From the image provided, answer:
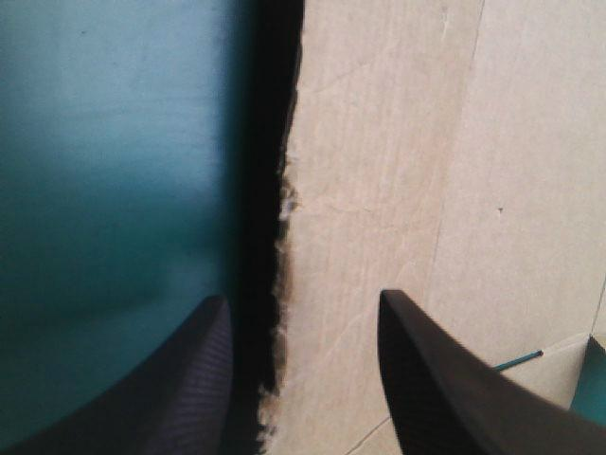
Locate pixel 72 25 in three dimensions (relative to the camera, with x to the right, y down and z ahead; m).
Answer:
(-0.052, -0.041, 0.109)

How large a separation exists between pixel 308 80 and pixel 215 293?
0.072m

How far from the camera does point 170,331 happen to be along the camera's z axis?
5.68 inches

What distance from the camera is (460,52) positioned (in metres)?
0.178

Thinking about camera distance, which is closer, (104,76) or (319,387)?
(104,76)

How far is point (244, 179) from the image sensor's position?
5.68 inches

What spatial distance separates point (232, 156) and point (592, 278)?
0.260m

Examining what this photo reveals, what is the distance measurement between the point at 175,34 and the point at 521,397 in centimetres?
11.1

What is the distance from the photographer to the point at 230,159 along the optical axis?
0.140m

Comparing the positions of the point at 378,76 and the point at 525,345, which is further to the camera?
the point at 525,345

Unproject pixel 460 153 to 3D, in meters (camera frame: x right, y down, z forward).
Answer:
(0.067, -0.021, 0.197)

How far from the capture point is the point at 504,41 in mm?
193

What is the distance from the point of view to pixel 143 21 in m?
0.117

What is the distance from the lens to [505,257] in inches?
9.21

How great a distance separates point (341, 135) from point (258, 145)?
26mm

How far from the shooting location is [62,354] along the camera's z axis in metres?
0.128

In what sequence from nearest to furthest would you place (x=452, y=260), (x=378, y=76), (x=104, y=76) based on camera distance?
(x=104, y=76)
(x=378, y=76)
(x=452, y=260)
